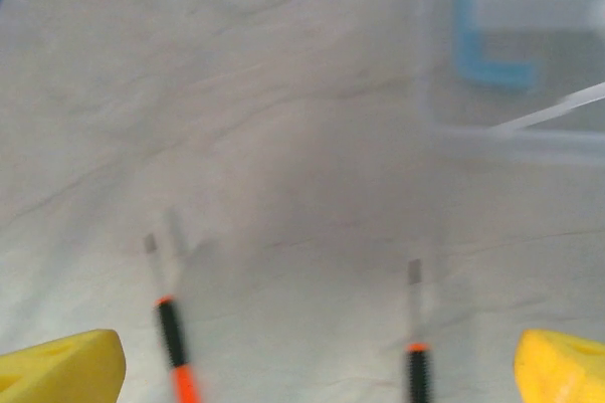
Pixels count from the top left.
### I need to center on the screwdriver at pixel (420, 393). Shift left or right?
right

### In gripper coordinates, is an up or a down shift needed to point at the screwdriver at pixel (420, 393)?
down

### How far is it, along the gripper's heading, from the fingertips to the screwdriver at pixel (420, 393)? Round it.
roughly 8cm

